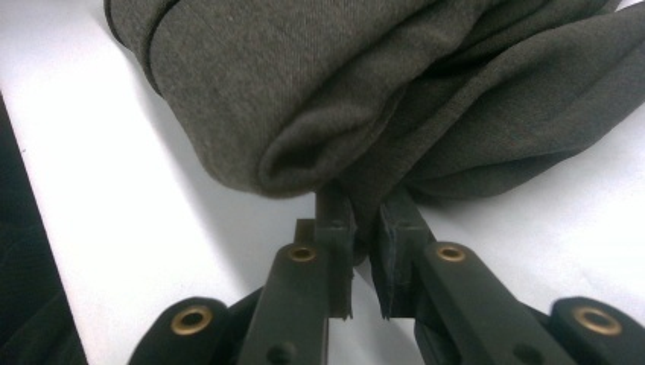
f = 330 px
### distance from camera to the dark folded garment at [365, 98]? Reply in plain English.
Close to 76 millimetres.

### Estimate the camera's range to point [163, 189]. Reply in plain English.
I'd estimate 143 millimetres.

